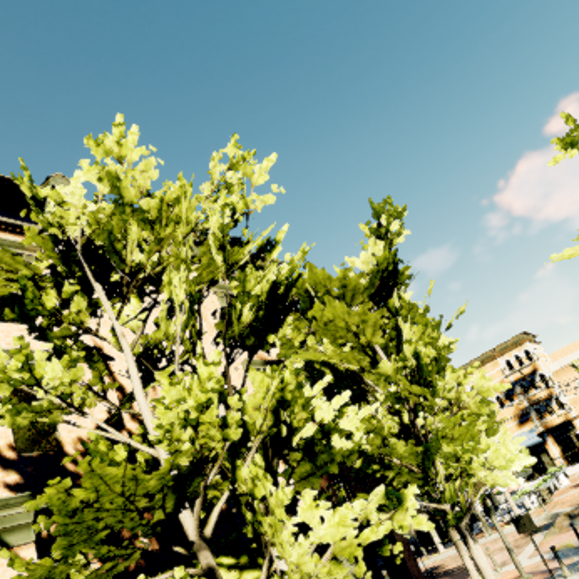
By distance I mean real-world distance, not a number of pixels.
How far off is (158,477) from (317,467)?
2.79m

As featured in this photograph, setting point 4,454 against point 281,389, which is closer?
point 281,389

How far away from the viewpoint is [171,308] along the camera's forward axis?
9690 mm

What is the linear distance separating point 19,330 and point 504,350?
1870 inches

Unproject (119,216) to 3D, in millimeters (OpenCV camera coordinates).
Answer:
(-2884, -1216, 9126)

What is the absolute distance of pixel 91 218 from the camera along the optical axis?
9147 millimetres

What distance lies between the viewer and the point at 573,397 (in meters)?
49.4

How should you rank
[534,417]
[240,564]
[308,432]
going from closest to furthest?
[308,432], [240,564], [534,417]

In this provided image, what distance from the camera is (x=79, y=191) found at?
9.31 metres

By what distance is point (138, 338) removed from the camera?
870 centimetres

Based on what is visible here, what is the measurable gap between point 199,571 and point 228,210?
619 centimetres

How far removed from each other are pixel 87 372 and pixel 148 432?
15.7 ft

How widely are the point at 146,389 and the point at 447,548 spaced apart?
102 feet

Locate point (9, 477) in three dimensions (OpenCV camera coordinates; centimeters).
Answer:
(-515, 348, 973)

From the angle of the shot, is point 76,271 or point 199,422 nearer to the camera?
point 199,422

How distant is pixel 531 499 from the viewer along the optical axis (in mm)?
33100

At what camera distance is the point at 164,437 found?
6145mm

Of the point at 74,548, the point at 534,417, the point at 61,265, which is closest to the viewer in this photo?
the point at 74,548

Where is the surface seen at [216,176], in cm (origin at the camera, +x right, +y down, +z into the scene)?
(-140, -215, 1035)

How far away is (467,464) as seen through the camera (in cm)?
1211

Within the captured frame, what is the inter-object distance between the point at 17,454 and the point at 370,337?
28.6ft

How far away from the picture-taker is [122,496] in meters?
5.89

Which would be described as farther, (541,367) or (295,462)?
(541,367)
